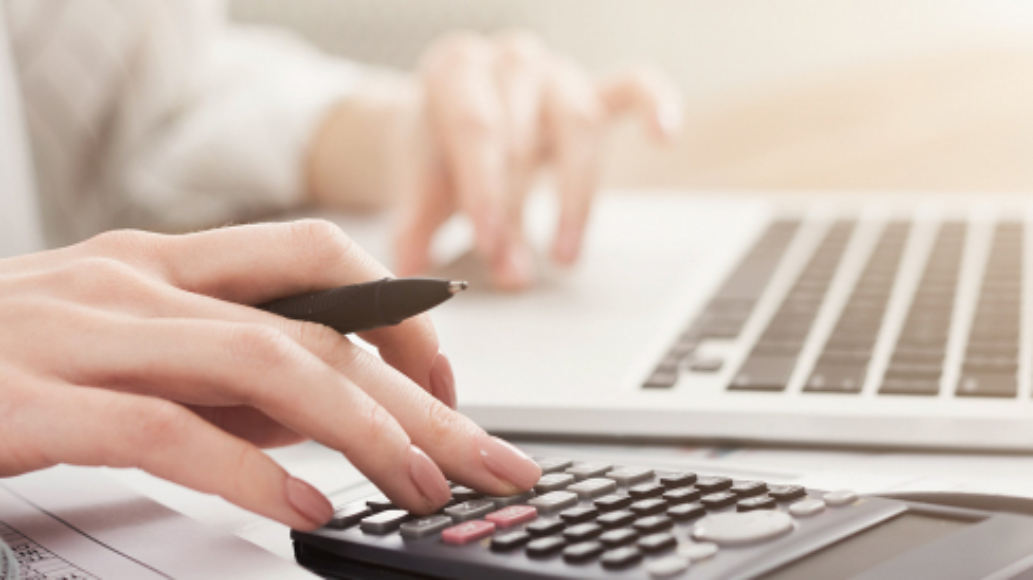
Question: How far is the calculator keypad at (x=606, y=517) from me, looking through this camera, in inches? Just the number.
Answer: 12

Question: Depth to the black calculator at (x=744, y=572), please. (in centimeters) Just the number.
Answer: 28

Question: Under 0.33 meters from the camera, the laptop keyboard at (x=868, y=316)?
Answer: no

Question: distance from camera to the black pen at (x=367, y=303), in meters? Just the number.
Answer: 0.33

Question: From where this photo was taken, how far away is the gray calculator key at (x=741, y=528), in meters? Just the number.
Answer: 0.29

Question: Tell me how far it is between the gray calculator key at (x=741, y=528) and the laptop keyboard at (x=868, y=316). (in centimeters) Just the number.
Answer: 16

